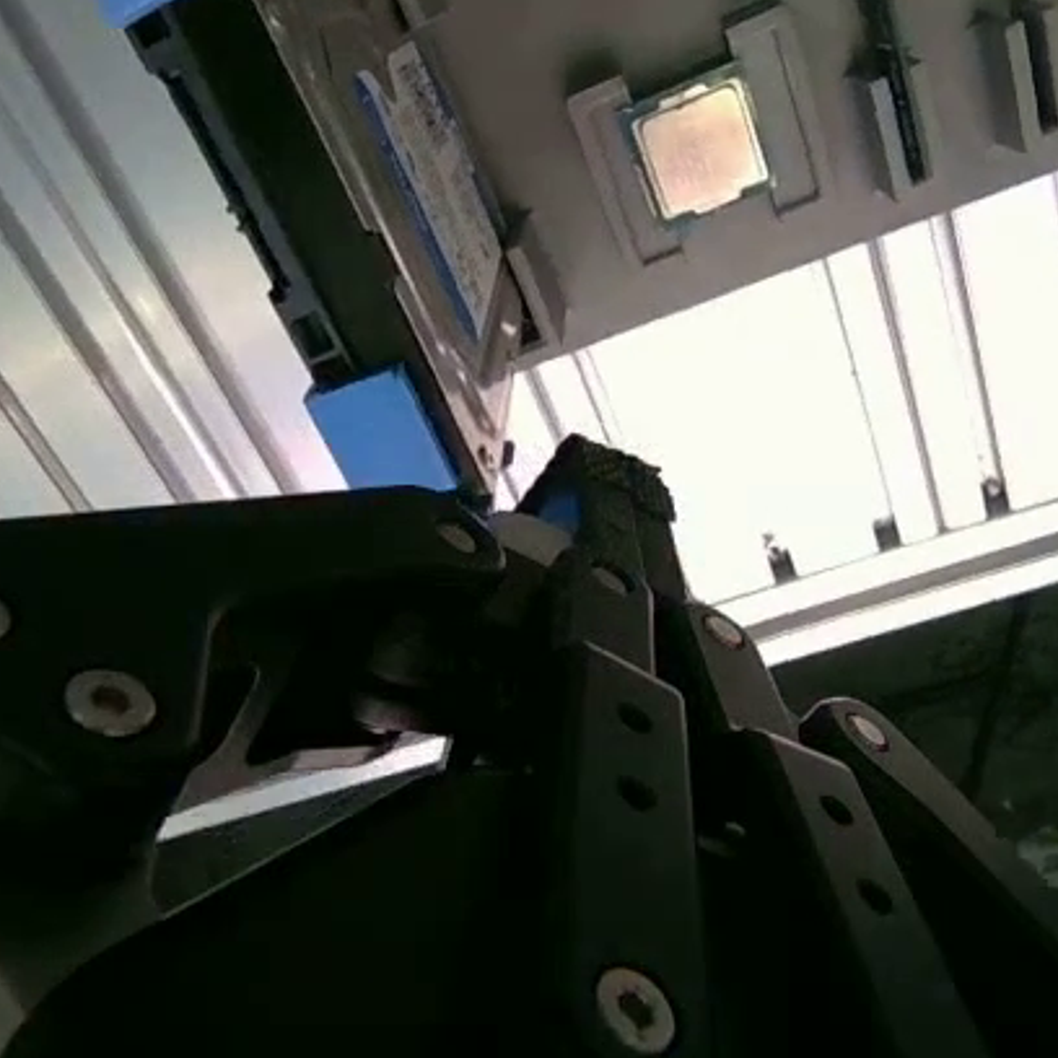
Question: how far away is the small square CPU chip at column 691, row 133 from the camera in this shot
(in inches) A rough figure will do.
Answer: 12 in

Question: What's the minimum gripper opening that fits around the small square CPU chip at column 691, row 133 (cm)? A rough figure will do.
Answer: 3 cm

